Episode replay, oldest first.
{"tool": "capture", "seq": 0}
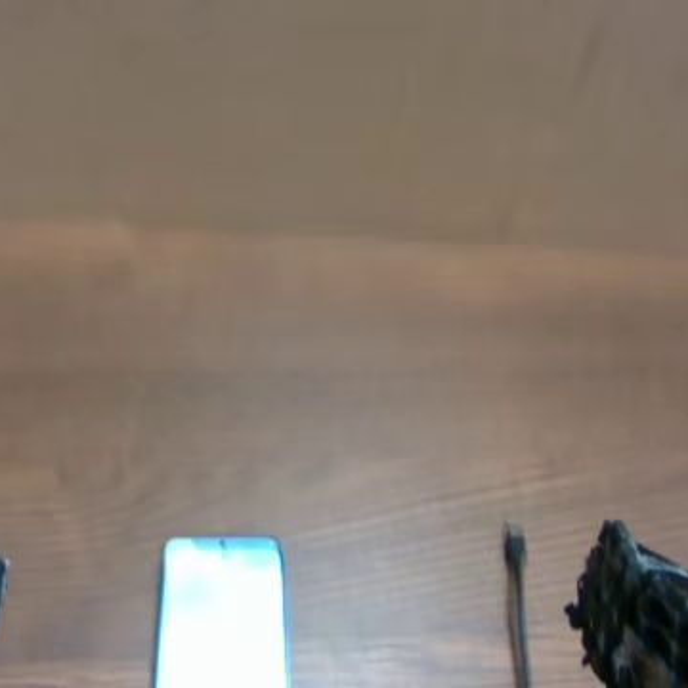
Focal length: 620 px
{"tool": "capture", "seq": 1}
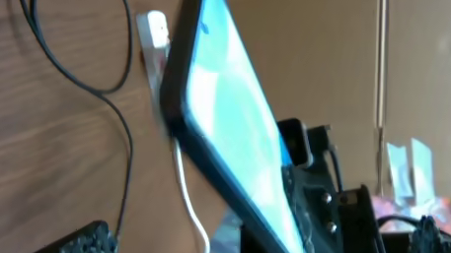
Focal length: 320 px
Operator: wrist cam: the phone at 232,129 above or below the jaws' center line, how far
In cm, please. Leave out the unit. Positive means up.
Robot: +2.6
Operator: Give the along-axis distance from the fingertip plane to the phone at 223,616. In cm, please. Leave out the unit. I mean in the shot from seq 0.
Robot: 18.7
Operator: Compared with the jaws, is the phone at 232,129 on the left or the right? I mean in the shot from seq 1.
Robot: left
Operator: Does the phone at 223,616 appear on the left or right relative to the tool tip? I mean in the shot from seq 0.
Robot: left
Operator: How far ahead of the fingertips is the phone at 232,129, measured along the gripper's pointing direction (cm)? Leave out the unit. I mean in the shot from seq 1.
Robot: 2.0
